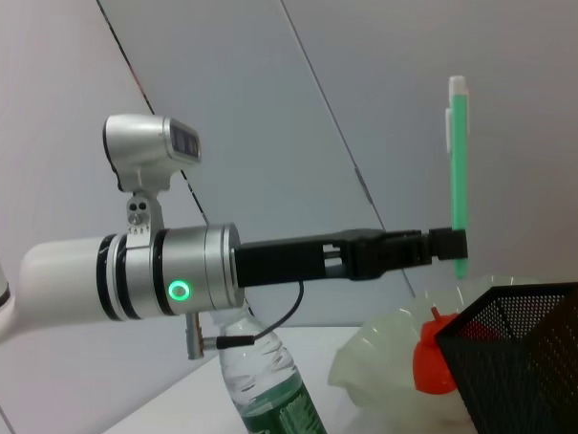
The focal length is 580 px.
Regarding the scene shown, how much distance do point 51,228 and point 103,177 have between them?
0.11 metres

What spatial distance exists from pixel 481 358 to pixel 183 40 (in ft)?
2.08

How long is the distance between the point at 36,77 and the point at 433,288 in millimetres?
657

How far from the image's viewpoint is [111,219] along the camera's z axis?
0.92 m

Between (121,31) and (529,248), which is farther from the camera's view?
(121,31)

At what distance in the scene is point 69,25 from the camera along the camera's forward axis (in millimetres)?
920

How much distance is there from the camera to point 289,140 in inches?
29.50

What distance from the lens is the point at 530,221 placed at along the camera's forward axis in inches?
21.37

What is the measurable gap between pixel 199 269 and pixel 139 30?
24.78 inches

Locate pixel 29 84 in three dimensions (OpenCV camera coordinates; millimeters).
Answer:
(-388, -198, 881)

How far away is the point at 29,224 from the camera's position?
0.86 metres

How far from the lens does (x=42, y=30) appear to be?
0.90m

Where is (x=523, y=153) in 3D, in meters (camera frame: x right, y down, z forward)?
(0.210, -0.057, 0.519)

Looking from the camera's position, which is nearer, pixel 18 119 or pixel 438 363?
pixel 438 363

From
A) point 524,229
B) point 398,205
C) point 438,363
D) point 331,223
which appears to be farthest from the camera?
point 331,223

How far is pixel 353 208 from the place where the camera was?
28.32 inches

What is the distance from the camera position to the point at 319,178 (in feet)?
2.43

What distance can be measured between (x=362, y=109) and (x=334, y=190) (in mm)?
128

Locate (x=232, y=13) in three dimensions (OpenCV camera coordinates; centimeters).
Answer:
(-7.0, -25.3, 72.6)

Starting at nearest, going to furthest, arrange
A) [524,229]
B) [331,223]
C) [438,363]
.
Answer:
1. [438,363]
2. [524,229]
3. [331,223]

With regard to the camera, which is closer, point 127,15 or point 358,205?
point 358,205

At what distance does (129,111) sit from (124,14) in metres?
0.15

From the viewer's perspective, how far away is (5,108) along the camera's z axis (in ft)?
2.82
